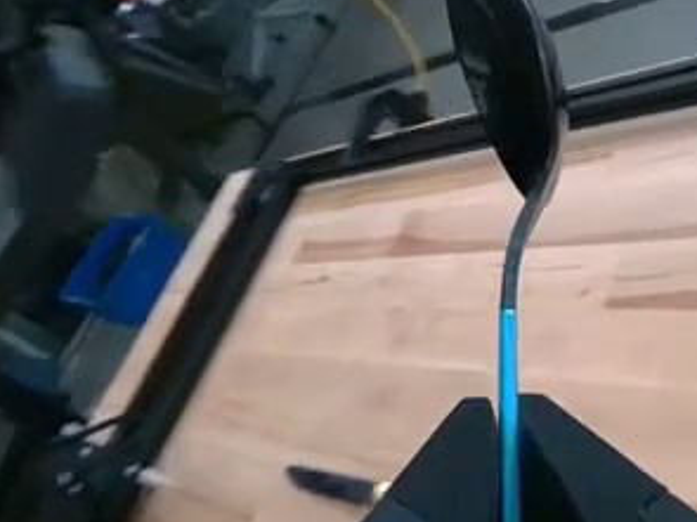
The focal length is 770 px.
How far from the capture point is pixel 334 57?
3431 millimetres

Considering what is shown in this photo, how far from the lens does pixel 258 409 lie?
0.607 metres

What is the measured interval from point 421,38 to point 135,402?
241.6cm

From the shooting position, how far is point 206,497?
0.590 m

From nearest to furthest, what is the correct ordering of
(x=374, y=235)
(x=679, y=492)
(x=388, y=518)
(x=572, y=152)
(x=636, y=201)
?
(x=388, y=518)
(x=679, y=492)
(x=636, y=201)
(x=572, y=152)
(x=374, y=235)

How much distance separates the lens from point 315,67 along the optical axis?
3542mm

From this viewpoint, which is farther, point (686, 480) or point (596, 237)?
point (596, 237)

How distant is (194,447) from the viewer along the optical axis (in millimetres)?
646

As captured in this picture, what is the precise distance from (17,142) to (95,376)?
2995mm

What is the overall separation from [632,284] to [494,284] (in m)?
0.101

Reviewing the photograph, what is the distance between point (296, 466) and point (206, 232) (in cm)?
40.9

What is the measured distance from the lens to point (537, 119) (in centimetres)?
12.6

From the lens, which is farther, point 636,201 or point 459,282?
point 459,282

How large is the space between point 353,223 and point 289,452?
0.211m

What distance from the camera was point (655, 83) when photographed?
0.460m

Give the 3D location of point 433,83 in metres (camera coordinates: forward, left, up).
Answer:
(2.633, -0.298, 0.607)

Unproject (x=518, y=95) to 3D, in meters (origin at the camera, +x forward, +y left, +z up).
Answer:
(0.129, -0.029, 0.028)

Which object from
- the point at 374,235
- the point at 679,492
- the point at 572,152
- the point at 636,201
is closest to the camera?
the point at 679,492

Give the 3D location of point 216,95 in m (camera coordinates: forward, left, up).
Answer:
(0.367, 0.061, 0.077)

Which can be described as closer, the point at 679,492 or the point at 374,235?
the point at 679,492

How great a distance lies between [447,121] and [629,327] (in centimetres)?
27.9

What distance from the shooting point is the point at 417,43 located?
2.918 m

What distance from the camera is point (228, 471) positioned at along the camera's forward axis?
590 mm
